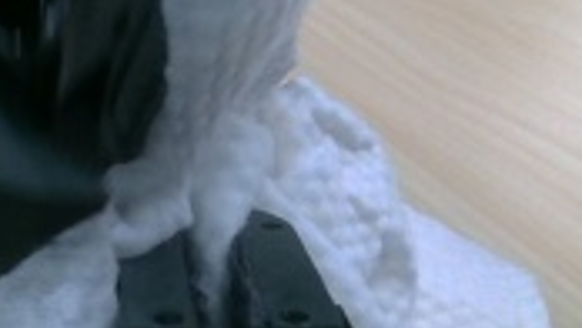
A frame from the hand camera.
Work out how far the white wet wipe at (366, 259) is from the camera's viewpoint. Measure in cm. 11.2 cm from the camera.
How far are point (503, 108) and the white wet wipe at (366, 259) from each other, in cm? Around 22.0 cm, point to point.
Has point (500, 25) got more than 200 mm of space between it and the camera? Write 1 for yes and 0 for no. 1
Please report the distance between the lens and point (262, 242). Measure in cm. It's about 9.3 cm away.
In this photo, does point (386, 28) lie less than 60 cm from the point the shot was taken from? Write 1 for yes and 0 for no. 1
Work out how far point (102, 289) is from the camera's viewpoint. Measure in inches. Roughly 3.3 in.
